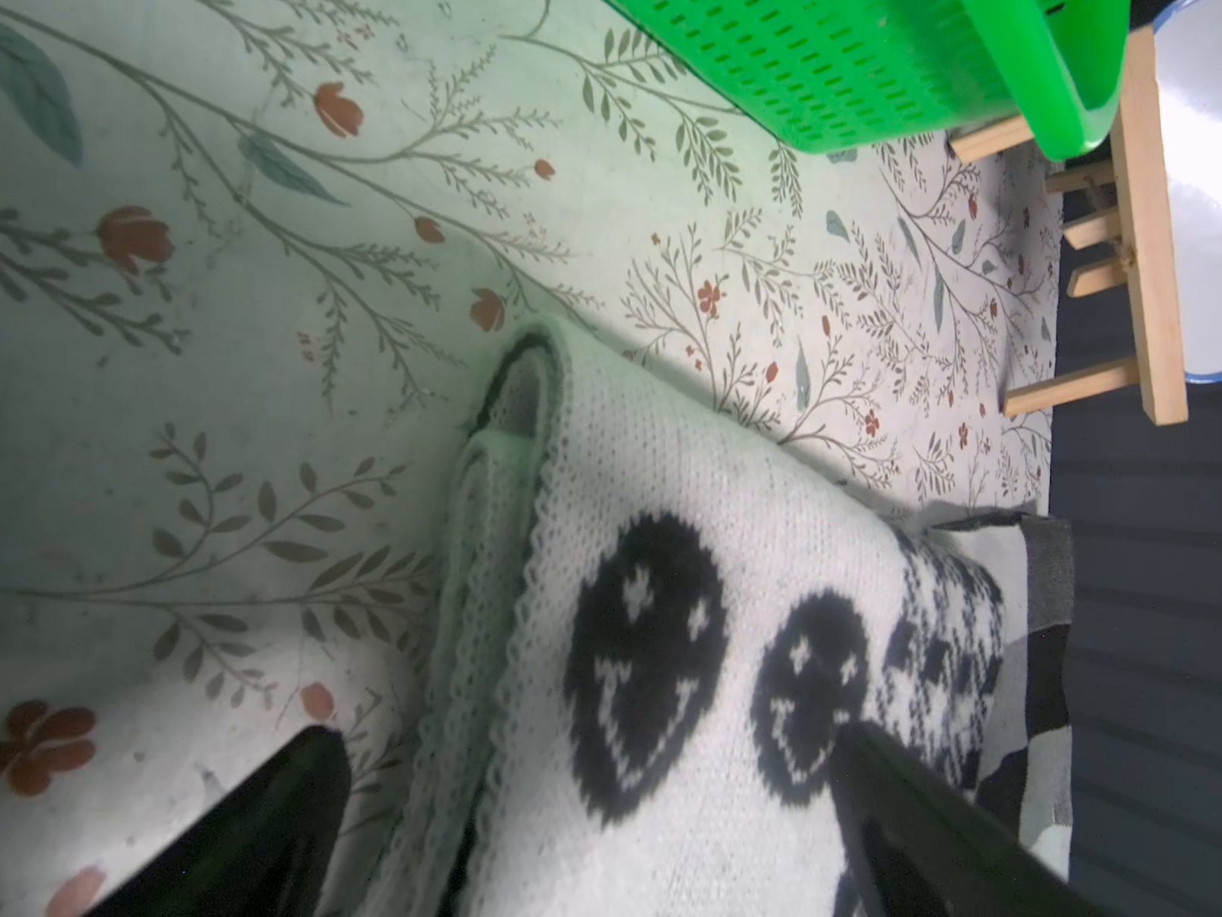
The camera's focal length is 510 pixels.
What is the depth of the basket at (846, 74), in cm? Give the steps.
True size ≈ 14.2 cm
Opposite edges: (703, 79), (1120, 79)
Apparent size = 1120 - 703 = 417 px
Depth = focal length · true size / apparent size = 510 · 14.2 / 417 = 17.4 cm
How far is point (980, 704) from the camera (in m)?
0.25
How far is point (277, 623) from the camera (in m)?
0.12
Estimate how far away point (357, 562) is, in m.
0.13
